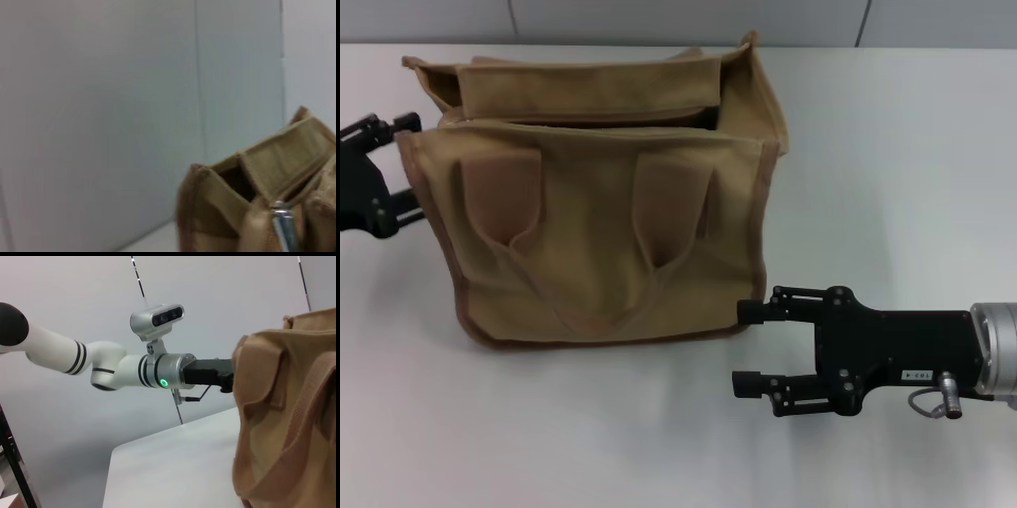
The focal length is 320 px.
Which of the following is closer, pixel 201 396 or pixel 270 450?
pixel 270 450

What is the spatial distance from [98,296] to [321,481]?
0.665m

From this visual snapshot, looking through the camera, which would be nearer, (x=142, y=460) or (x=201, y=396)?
(x=142, y=460)

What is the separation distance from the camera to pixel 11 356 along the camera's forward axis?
0.752 metres

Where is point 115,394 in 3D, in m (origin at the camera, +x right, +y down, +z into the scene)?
(-0.140, 0.030, 0.789)

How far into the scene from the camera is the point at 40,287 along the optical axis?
760mm

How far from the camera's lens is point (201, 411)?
0.837 metres

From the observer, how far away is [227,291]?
0.799 m

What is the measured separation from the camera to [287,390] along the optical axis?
1.007 ft

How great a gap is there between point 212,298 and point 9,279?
1.593 ft

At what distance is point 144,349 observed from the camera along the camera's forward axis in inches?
31.53

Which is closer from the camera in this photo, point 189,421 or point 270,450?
point 270,450

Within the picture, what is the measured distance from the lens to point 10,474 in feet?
7.329

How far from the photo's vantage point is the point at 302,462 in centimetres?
25.1

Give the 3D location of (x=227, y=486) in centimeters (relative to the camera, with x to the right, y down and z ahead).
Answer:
(8.1, 15.0, 46.5)

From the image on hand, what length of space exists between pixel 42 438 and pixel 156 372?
0.407 metres

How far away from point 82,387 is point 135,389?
0.130 metres

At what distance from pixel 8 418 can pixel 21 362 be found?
0.140 m

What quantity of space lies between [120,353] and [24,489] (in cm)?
113.7

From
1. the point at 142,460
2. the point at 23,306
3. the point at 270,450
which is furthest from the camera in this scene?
the point at 23,306

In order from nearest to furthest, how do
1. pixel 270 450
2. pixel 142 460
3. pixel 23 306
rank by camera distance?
1. pixel 270 450
2. pixel 142 460
3. pixel 23 306

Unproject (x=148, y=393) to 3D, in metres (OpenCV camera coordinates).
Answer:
(-0.058, 0.026, 0.797)

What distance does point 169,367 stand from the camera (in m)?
0.530
